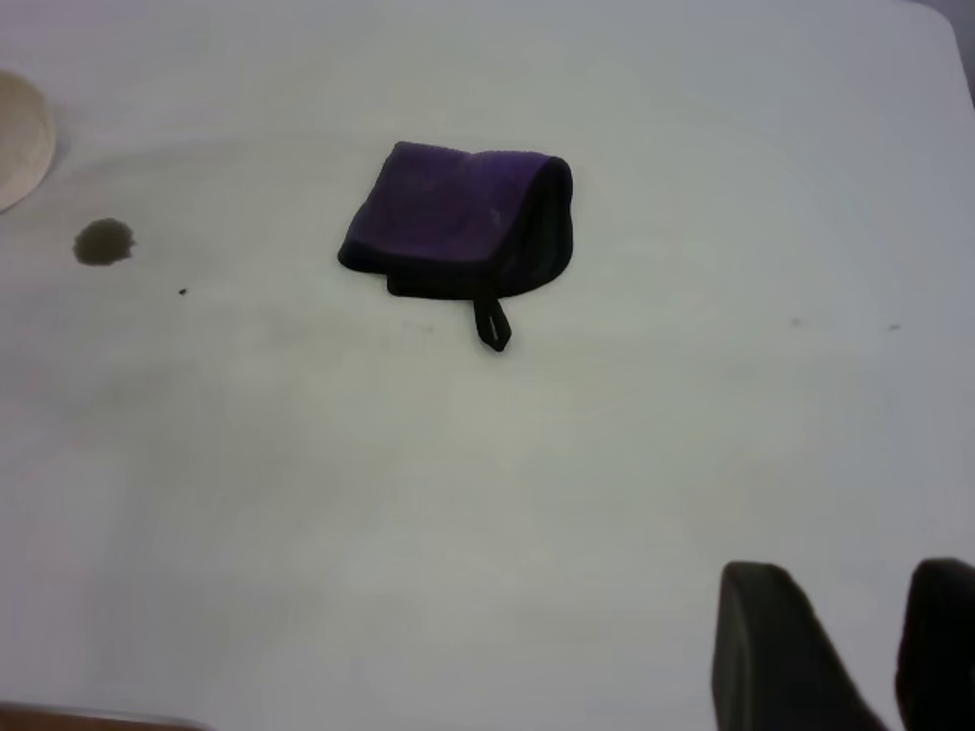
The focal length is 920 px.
From the camera, how far is the stain near [104, 241]? [centimeters] A rough figure will do. Tell me briefly. -> Depth: 58 centimeters.
For a 6.4 centimeters opening, is the stain near [104, 241] narrow enough? (yes/no) -> Yes.
Please give distance of the rag near [457, 226] from the stain near [104, 241]. [centimeters] A rough figure will do. Answer in a sentence. -> My estimate is 22 centimeters.
Estimate how far from the lens the rag near [457, 226] is. [centimeters] A rough figure will do. Answer in a sentence. -> The rag near [457, 226] sits about 58 centimeters away.
